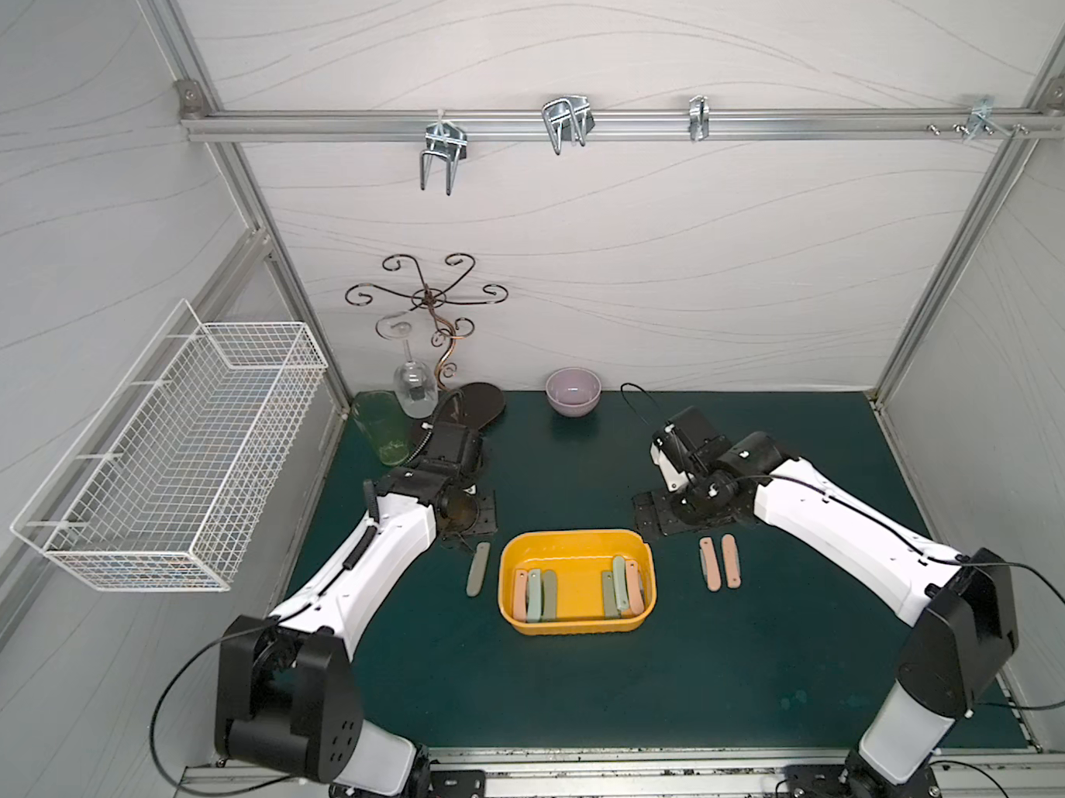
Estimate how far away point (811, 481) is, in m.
0.564
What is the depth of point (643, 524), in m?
0.760
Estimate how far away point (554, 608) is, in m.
0.920
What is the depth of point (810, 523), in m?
0.543
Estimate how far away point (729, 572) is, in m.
0.961
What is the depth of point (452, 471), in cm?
67.2
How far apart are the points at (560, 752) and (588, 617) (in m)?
0.196
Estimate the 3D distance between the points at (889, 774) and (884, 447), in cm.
70.1
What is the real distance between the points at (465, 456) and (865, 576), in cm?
45.7
